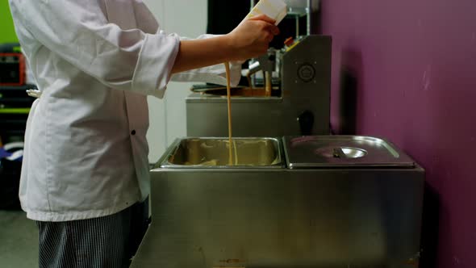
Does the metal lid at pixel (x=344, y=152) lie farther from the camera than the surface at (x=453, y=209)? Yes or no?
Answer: Yes.
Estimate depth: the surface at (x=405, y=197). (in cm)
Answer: The camera is separated from the surface at (x=405, y=197) by 136.5 centimeters.
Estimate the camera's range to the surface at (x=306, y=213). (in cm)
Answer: Looking through the camera, the surface at (x=306, y=213) is about 137.9 centimeters away.
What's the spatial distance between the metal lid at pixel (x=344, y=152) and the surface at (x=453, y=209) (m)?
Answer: The estimated distance from the surface at (x=453, y=209) to the metal lid at pixel (x=344, y=152) is 0.311 meters.
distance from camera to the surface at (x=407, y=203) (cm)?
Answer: Along the camera's viewing axis, the surface at (x=407, y=203) is 136.7 centimeters out.
